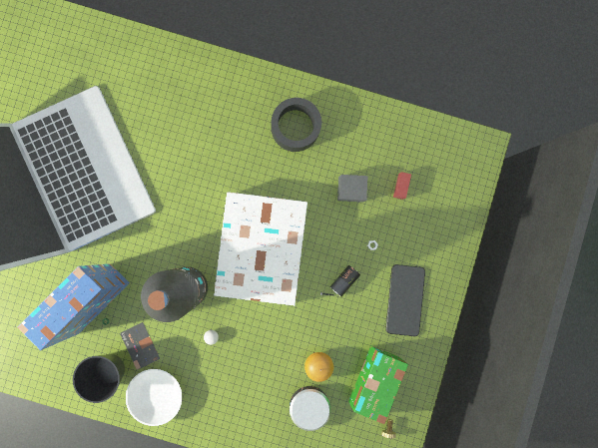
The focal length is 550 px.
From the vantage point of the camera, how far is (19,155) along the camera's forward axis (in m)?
1.12

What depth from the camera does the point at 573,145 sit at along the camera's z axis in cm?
111.0

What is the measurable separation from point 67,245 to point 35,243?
76mm

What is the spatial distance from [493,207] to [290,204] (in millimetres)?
600

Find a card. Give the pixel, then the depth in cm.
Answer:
(140, 345), 113.9 cm

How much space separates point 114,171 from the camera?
1.14 meters

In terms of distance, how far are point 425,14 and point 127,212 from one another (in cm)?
129.2

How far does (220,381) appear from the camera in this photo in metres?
1.15

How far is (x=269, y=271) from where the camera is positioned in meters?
1.10

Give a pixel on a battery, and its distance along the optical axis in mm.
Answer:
(344,280), 1139 mm

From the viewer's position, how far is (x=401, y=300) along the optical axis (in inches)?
45.98

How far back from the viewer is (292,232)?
1108mm

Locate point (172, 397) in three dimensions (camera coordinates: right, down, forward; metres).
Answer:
(-0.266, 0.364, 1.132)

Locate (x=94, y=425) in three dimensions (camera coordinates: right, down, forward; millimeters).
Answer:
(-672, 662, 1763)

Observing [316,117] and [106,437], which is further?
[106,437]

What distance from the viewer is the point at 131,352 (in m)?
1.14

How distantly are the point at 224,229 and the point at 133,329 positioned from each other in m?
0.29

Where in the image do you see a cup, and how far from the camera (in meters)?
(98,377), 1.128 meters

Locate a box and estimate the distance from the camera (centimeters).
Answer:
(261,248), 110.2 centimeters

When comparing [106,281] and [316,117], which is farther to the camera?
[316,117]
